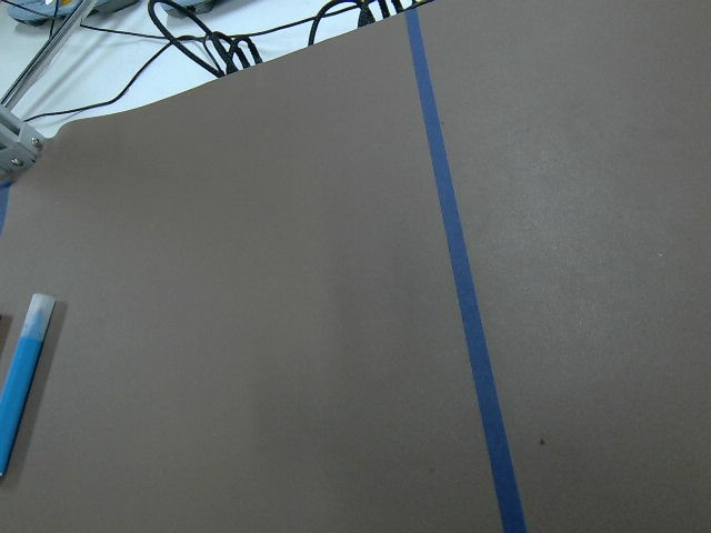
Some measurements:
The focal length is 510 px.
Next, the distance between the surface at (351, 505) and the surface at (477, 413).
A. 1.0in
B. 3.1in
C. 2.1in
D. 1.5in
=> B.
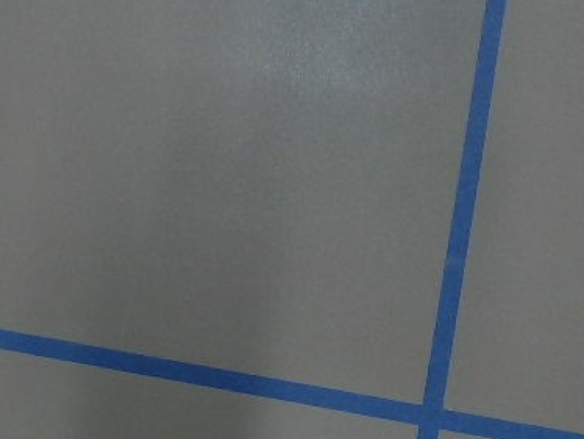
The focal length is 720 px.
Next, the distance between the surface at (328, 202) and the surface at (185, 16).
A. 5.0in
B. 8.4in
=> A.
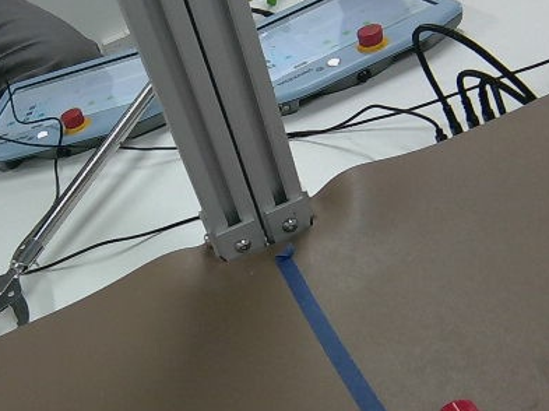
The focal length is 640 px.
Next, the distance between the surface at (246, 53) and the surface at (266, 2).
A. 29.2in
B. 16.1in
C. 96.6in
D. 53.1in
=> A.
